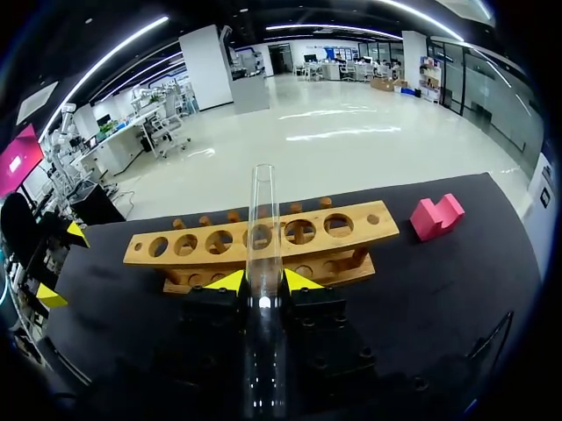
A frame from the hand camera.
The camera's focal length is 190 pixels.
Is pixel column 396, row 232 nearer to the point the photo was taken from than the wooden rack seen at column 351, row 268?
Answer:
Yes.
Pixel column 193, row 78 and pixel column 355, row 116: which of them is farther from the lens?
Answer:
Pixel column 193, row 78.
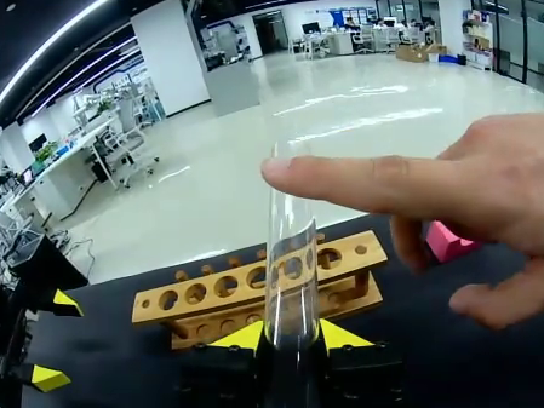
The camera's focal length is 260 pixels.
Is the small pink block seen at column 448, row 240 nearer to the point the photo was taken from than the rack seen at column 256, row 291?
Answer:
No.
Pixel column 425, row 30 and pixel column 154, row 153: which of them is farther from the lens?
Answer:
Pixel column 425, row 30.
